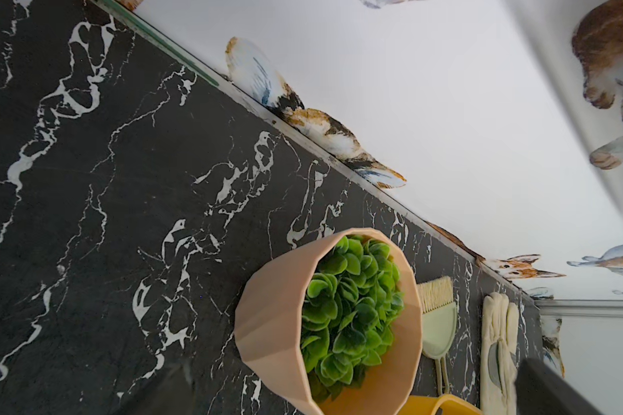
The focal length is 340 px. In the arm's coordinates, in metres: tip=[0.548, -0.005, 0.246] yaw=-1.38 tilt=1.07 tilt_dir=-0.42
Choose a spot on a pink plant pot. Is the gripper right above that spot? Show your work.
Pink plant pot: at (359, 413)
Going straight down, the gripper lands at: (129, 337)
Offset right in the picture: about 0.136 m
Offset up in the picture: about -0.052 m
Picture right, in the arm's axes = (cos(yaw), sin(yaw)) = (cos(-1.38), sin(-1.38)) = (0.190, -0.982)
Picture up, in the arm's axes = (-sin(yaw), cos(yaw)) = (0.982, 0.190)
Move = offset right * picture right + offset up * picture up = 0.136 * (0.190, -0.982) + (-0.052) * (0.982, 0.190) = (-0.025, -0.143) m
Goal = tip + move = (0.548, -0.005) + (-0.025, -0.143) = (0.523, -0.148) m
Distance to move = sqrt((-0.025)^2 + (-0.143)^2) = 0.145 m
Lined up (within 0.02 m)? 0.145 >= 0.02, so no
